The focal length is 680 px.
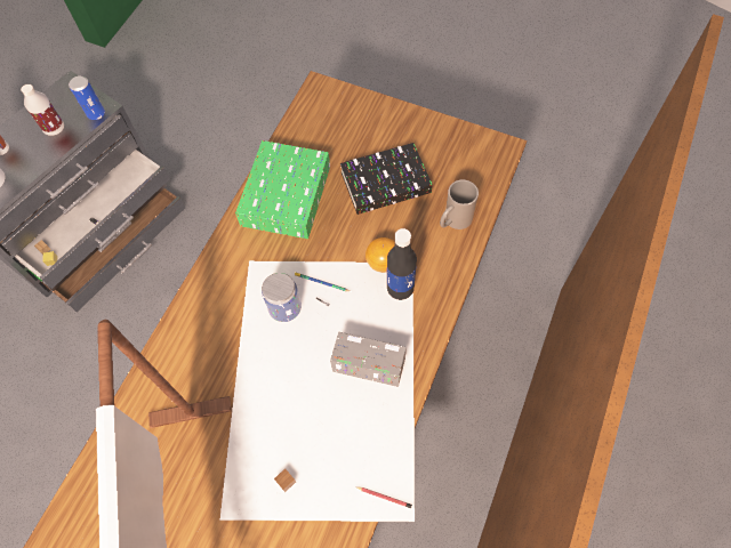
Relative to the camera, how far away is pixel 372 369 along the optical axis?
1330mm

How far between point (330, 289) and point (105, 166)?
1.028 m

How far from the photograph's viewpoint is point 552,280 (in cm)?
224.7

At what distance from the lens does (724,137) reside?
2488 millimetres

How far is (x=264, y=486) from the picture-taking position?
1.309 metres

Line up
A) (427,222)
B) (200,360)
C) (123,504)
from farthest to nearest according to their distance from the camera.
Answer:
(427,222) > (200,360) > (123,504)

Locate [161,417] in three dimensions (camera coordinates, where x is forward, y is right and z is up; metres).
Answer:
(1.364, -0.403, -0.284)

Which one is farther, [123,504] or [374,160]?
[374,160]

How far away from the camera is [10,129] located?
6.641 ft

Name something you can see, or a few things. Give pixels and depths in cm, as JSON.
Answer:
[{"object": "bottle", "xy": [401, 267], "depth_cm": 134.2}, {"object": "box", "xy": [368, 359], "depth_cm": 134.0}, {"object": "mug", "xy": [458, 211], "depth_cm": 148.3}]

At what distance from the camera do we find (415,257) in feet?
4.436

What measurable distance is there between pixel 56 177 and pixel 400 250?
1.195 metres

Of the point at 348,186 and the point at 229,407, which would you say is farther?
the point at 348,186

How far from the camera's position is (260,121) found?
2.569m

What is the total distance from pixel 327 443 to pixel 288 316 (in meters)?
0.274

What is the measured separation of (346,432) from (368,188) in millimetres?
553

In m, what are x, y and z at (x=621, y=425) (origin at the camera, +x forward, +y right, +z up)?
(2.027, 0.776, -0.458)

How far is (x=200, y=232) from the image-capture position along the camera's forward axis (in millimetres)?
2362
